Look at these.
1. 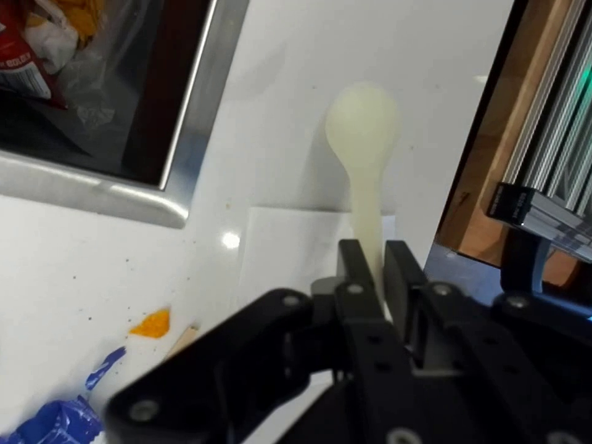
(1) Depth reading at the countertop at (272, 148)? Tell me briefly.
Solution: The scene depth at the countertop at (272, 148) is 254 millimeters.
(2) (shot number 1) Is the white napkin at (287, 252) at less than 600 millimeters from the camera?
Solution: Yes.
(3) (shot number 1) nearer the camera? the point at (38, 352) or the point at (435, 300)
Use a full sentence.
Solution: The point at (38, 352) and the point at (435, 300) differ in depth, and the closer of them is the point at (435, 300).
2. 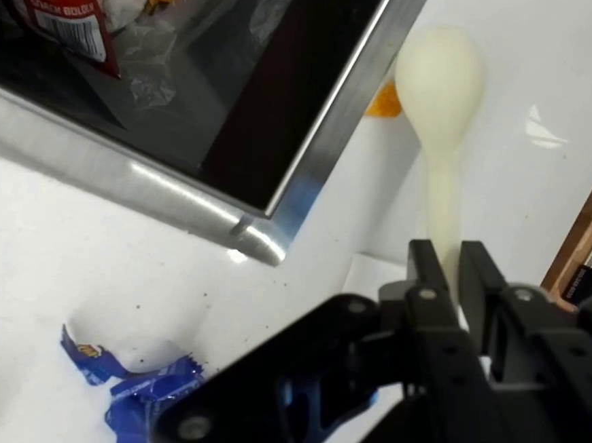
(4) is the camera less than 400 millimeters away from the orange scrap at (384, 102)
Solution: Yes.
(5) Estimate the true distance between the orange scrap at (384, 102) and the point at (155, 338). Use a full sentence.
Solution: The orange scrap at (384, 102) and the point at (155, 338) sit about 132 millimeters from each other.
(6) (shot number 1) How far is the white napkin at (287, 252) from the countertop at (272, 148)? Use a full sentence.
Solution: From the white napkin at (287, 252) to the countertop at (272, 148) it is 65 millimeters.
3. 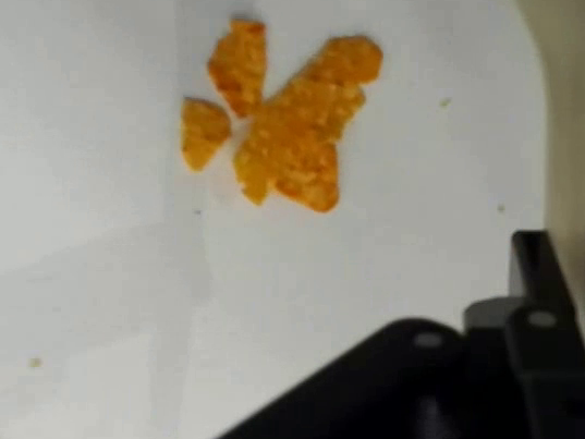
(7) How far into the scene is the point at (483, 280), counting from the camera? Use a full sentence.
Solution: Relative to the camera, the point at (483, 280) sits at a depth of 268 millimeters.
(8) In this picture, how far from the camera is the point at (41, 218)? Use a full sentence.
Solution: The point at (41, 218) has a depth from the camera of 205 millimeters.
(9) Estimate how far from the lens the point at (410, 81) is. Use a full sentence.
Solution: The photo places the point at (410, 81) at a depth of 239 millimeters.
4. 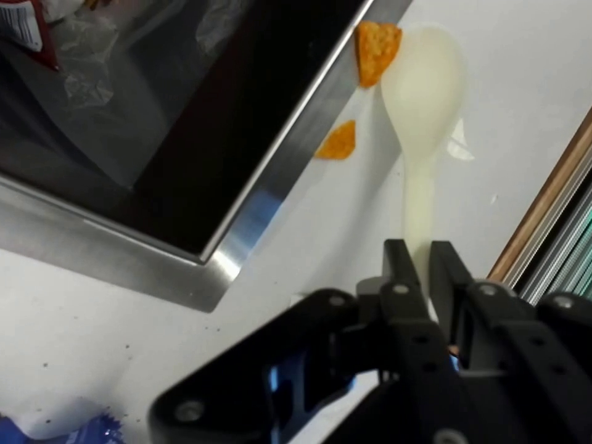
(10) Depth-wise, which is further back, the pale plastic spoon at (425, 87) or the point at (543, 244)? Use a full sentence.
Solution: Comparing the pale plastic spoon at (425, 87) with the point at (543, 244), the object at greater depth is the point at (543, 244).
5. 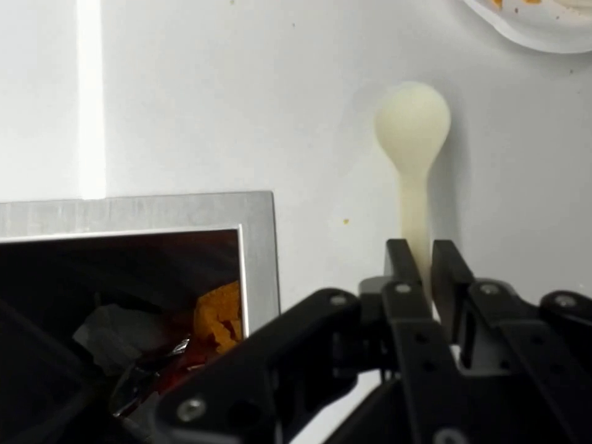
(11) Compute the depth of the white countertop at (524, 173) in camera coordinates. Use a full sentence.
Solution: From the lens, the white countertop at (524, 173) is about 240 millimeters away.
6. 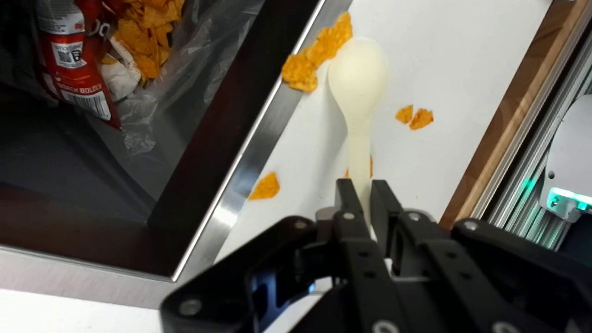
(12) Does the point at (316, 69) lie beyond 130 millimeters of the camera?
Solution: Yes.
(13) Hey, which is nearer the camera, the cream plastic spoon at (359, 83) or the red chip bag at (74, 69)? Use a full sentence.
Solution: Checking the cream plastic spoon at (359, 83) against the red chip bag at (74, 69), the one with less depth is the cream plastic spoon.
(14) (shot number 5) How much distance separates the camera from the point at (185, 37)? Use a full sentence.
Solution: Looking through the camera, the point at (185, 37) is about 245 millimeters away.
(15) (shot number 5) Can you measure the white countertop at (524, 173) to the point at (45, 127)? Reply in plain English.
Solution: Straight-line distance, the white countertop at (524, 173) to the point at (45, 127): 252 millimeters.
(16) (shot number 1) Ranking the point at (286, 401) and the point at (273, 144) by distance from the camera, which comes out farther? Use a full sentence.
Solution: Of the pair the point at (286, 401) and the point at (273, 144), the one farther out is the point at (273, 144).
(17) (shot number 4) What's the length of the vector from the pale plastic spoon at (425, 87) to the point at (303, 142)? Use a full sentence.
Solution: The direct distance between the pale plastic spoon at (425, 87) and the point at (303, 142) works out to 62 millimeters.
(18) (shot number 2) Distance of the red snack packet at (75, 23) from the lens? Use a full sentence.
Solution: The scene depth at the red snack packet at (75, 23) is 399 millimeters.
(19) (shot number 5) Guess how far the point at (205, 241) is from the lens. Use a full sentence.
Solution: The photo places the point at (205, 241) at a depth of 244 millimeters.
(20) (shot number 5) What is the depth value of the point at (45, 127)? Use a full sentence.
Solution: Looking through the camera, the point at (45, 127) is about 239 millimeters away.
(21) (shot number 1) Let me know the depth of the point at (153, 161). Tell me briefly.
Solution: The point at (153, 161) is at a depth of 223 millimeters.
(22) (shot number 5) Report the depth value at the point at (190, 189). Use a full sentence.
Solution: The distance from the camera to the point at (190, 189) is 237 millimeters.
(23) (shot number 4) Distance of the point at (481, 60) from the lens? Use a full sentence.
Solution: The point at (481, 60) appears at a camera distance of 222 millimeters.
